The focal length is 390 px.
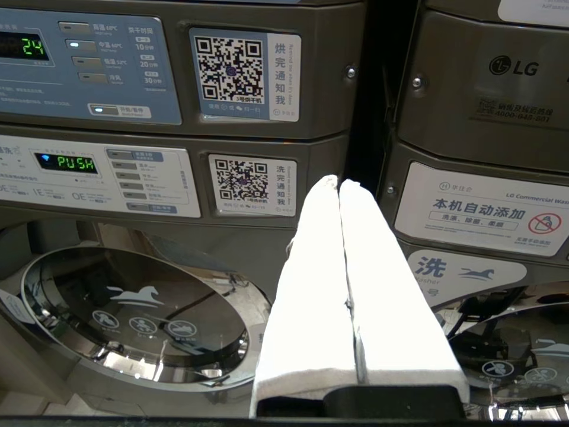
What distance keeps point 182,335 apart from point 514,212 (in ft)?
2.005

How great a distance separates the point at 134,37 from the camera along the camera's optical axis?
1.142ft

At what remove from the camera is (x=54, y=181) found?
0.487 meters

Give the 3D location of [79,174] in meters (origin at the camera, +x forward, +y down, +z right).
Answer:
(0.472, -0.046, -0.242)

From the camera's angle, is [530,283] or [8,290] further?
[8,290]

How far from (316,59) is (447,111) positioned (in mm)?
132

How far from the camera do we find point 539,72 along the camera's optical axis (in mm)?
317

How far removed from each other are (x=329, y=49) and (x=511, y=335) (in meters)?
0.546

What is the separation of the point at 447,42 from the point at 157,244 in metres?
0.451

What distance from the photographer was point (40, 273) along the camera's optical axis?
707 millimetres

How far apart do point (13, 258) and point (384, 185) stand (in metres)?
0.619

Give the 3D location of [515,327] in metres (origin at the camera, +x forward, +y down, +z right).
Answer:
(0.597, 0.181, 0.368)

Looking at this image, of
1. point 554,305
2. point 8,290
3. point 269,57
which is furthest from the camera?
point 8,290

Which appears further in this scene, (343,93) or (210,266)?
(210,266)

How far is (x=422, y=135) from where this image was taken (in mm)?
391

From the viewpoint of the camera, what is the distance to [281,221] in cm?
50.3

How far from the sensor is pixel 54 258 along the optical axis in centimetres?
67.8

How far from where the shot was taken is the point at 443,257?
1.622 ft

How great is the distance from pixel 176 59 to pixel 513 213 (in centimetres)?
38.6

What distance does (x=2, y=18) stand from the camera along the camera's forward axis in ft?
1.163

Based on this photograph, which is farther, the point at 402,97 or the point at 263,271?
the point at 263,271

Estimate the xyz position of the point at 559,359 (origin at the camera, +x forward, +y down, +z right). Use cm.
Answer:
(63.5, 24.9, 47.0)

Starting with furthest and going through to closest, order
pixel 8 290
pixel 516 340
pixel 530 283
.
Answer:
pixel 8 290 > pixel 516 340 > pixel 530 283
